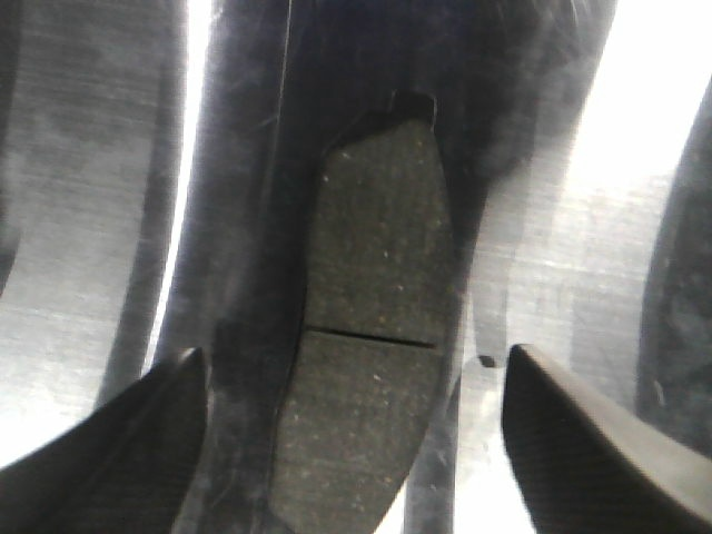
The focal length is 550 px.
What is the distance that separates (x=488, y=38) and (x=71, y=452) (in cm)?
12.4

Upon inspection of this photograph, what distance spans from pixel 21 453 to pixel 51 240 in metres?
0.06

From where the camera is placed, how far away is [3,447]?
143 mm

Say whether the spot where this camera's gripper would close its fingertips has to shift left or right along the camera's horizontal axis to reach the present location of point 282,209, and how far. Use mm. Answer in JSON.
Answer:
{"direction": "left", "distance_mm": 19}

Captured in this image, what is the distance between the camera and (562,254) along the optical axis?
5.54 inches

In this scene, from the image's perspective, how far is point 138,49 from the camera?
0.14m

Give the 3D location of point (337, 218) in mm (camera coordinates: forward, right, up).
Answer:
(121, -4, 7)

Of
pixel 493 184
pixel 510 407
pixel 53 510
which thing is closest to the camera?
pixel 53 510

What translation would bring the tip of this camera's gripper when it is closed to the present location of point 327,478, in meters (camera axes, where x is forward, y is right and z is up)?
(0.005, -0.007, -0.022)

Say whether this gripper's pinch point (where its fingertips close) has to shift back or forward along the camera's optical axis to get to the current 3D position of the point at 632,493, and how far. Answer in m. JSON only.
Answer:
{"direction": "back", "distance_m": 0.049}

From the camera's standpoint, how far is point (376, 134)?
0.12m

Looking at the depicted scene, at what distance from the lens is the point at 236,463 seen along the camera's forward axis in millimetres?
143

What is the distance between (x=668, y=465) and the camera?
0.242 feet

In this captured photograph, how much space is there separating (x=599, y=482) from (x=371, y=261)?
0.06 meters

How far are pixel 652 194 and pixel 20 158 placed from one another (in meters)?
0.16

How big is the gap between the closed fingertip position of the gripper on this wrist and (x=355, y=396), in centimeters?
0.5

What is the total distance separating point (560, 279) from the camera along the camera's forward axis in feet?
0.46

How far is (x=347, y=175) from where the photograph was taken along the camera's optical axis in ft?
0.40

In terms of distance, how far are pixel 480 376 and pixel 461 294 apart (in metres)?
0.02

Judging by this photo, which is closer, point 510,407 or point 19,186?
point 510,407

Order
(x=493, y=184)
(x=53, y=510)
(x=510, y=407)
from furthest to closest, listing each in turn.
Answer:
(x=493, y=184) → (x=510, y=407) → (x=53, y=510)

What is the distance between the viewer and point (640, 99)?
138 mm

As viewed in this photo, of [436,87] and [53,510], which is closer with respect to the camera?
[53,510]

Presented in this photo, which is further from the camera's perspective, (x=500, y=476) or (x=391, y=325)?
(x=500, y=476)

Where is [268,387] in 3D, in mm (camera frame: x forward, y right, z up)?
(141, -22, -36)

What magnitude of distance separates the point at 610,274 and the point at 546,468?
0.06 metres

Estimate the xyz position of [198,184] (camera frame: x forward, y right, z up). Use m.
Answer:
(0.139, -0.040, 0.016)
